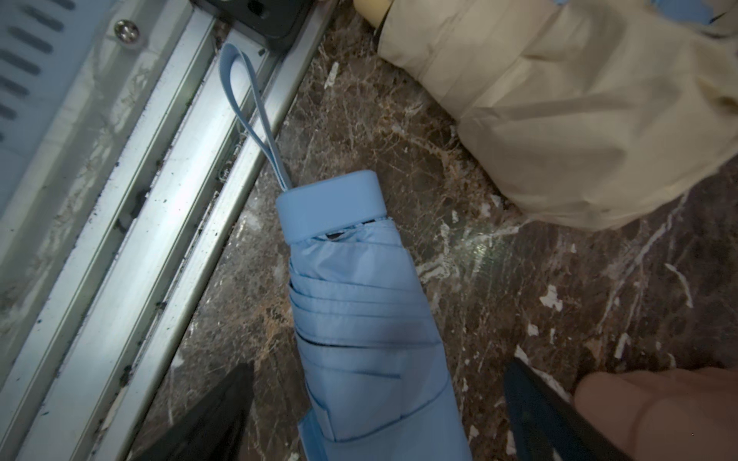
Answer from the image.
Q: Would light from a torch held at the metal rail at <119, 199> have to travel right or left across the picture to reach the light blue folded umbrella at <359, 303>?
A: Right
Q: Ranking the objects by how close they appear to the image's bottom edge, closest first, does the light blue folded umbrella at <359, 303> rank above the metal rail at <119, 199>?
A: Yes
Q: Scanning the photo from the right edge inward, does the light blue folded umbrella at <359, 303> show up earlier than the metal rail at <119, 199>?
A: Yes
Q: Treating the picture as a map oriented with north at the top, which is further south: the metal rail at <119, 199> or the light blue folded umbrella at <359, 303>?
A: The light blue folded umbrella
